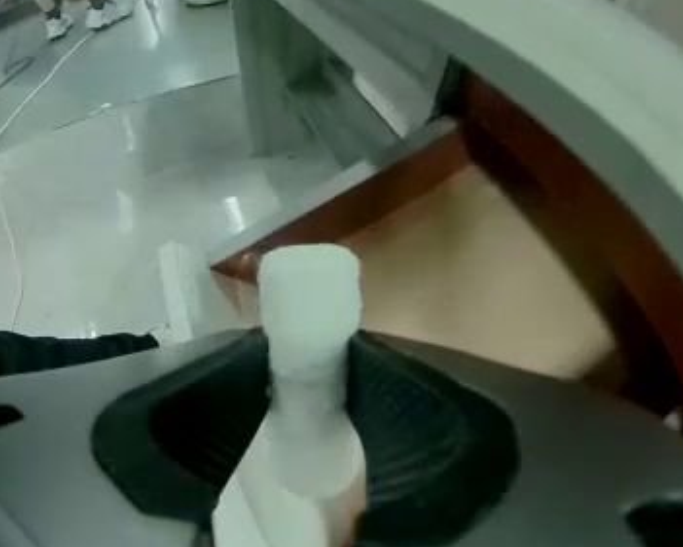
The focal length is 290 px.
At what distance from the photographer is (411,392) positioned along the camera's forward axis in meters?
0.08

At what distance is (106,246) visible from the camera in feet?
2.33

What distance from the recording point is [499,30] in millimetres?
55

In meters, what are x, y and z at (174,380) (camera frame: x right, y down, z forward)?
(-0.040, 0.029, 0.067)

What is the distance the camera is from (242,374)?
0.10 meters

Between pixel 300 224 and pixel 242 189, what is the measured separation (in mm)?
762

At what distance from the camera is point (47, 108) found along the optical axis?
54.1cm

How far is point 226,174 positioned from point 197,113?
0.687 feet

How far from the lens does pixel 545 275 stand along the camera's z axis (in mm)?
154

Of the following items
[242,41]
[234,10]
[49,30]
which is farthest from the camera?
[49,30]

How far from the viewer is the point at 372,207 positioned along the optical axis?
0.16 metres

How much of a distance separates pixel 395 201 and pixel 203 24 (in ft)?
3.88

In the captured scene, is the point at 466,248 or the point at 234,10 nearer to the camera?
the point at 466,248

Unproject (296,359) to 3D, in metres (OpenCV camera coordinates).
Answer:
(-0.016, 0.032, 0.109)

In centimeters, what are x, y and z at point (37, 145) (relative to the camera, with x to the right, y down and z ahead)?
(-87.1, -30.7, 52.3)

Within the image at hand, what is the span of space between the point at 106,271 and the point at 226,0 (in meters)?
1.22

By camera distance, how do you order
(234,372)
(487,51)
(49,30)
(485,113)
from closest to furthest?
(487,51) → (234,372) → (485,113) → (49,30)

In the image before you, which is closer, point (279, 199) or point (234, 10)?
point (234, 10)

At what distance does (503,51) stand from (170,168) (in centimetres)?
99.8

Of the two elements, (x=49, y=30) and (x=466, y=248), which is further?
(x=49, y=30)

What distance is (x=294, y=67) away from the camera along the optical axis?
0.61 meters

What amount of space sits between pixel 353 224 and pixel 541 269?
0.11m

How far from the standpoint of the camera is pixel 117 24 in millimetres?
751
